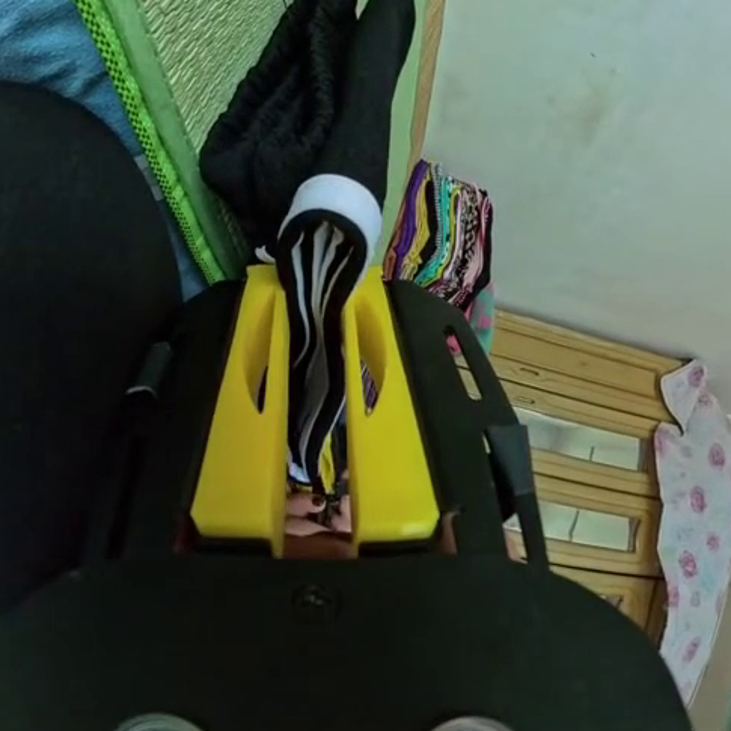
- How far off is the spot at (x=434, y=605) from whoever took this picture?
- It's 0.05 m away.
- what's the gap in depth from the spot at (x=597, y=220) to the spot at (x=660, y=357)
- Roughly 0.44 m farther from the camera.
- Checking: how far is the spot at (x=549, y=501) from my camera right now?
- It's roughly 1.57 m from the lens.
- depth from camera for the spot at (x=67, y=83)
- It's about 0.11 m away.
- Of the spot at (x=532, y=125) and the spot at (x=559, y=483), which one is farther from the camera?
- That's the spot at (x=559, y=483).
